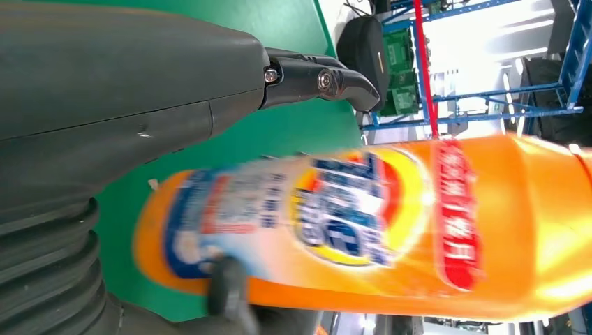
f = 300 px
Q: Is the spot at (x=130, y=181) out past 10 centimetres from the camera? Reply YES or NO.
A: YES.
